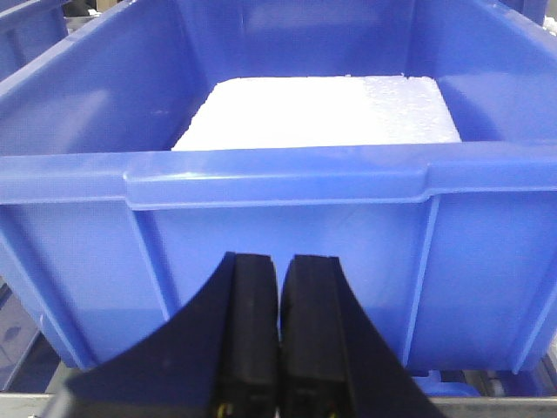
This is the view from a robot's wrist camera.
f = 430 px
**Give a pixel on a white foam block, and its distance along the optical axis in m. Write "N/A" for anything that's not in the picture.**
<322, 108>, 0.429 m

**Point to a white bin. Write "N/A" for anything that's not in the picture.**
N/A

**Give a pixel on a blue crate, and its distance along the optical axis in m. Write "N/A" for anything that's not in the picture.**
<278, 183>, 0.152 m

